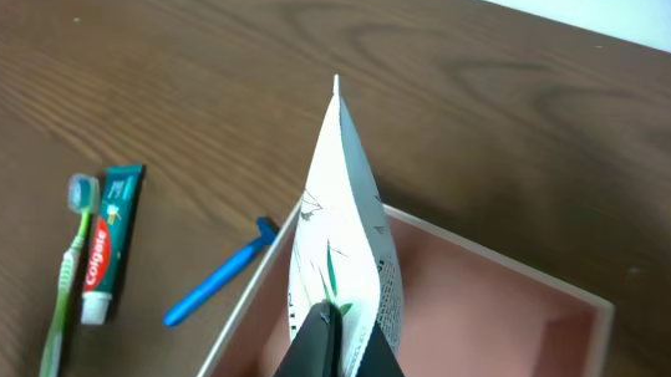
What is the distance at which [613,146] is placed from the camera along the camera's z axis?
0.358m

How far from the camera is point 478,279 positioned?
0.287 meters

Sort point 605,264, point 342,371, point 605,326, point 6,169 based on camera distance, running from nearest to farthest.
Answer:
point 342,371
point 605,326
point 605,264
point 6,169

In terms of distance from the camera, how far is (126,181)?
372mm

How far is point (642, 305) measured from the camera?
11.89 inches

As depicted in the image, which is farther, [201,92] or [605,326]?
[201,92]

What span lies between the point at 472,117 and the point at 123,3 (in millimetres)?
433

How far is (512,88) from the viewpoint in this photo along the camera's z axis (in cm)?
39.2

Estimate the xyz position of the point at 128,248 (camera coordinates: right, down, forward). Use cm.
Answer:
(-18.3, 5.3, 35.6)

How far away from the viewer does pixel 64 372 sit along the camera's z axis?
317mm

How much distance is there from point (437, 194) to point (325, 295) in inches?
11.29

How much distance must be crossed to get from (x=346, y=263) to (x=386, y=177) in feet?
0.948

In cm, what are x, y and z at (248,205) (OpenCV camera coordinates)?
(-7.8, 1.6, 36.3)

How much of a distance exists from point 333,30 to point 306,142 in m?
0.143

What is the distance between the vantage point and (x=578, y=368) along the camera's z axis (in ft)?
0.727

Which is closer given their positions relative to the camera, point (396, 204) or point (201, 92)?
point (396, 204)

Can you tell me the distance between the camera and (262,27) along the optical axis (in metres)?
0.453

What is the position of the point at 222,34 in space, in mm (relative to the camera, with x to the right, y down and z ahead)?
(-128, -174, 454)

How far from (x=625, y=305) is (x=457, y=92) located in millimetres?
229

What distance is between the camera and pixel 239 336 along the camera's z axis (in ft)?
0.817

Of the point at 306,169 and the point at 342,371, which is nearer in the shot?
the point at 342,371

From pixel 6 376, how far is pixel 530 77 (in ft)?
1.732

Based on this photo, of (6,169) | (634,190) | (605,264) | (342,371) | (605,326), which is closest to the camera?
(342,371)
